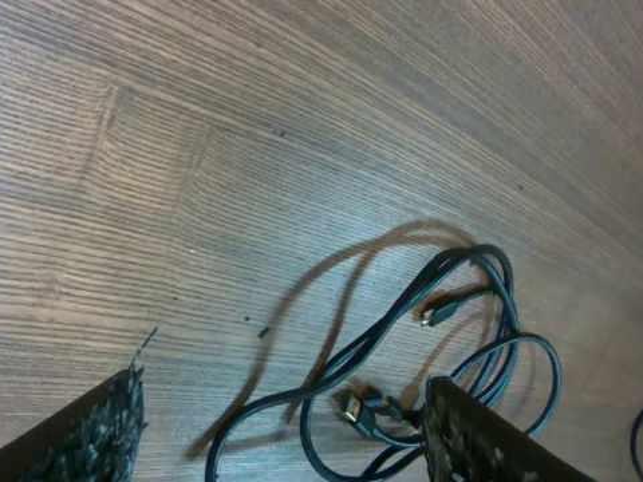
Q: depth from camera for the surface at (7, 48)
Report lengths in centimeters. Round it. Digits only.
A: 13
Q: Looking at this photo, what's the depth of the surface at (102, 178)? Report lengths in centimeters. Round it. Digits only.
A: 16
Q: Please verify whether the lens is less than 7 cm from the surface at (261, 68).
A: Nope
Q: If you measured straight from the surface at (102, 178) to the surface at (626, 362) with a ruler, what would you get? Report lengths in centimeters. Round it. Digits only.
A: 53
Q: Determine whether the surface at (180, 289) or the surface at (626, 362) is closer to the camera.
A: surface at (180, 289)
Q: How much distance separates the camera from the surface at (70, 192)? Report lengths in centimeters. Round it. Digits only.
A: 15
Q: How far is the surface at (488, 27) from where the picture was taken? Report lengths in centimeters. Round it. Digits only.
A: 24
